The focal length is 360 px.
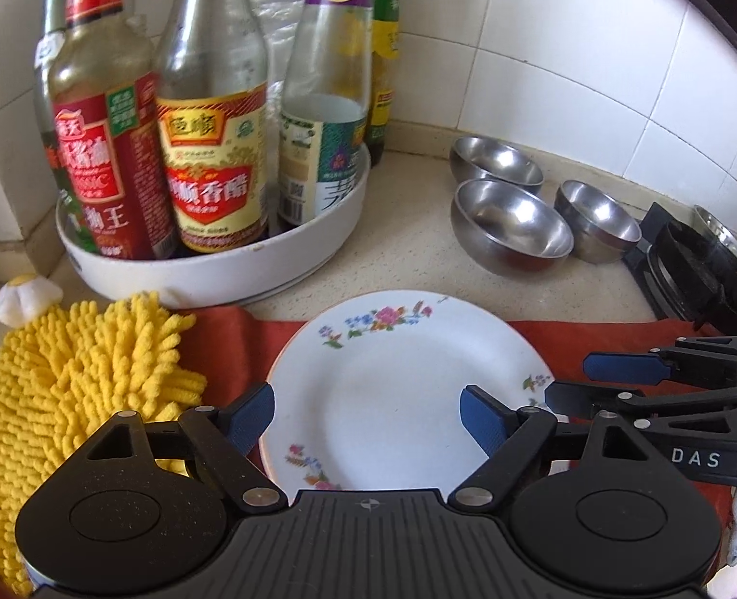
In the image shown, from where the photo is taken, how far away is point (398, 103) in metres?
0.419

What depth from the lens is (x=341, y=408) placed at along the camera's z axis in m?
0.197

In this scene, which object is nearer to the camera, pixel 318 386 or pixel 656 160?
pixel 318 386

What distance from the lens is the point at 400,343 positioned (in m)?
0.224

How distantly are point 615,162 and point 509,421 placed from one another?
577mm

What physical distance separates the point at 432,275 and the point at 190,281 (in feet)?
0.621

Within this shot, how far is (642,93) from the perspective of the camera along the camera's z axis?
1.216ft

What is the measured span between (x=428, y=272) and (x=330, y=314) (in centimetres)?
11.8

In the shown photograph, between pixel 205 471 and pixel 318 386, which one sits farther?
pixel 318 386

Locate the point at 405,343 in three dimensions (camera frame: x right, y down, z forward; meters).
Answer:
(0.023, 0.028, 0.225)

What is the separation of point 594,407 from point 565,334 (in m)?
0.140

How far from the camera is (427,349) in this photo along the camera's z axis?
0.742ft

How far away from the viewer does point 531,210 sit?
0.321m

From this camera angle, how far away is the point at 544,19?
316mm

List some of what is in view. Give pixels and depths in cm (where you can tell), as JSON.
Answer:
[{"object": "white turntable", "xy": [216, 269], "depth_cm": 20.6}, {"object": "yellow chenille mitt", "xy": [76, 387], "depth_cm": 16.4}, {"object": "black stove burner", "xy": [692, 276]}]

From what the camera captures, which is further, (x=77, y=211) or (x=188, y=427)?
(x=77, y=211)

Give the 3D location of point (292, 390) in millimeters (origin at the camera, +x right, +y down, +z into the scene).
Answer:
(-41, 48, 186)

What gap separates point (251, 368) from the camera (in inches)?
8.15
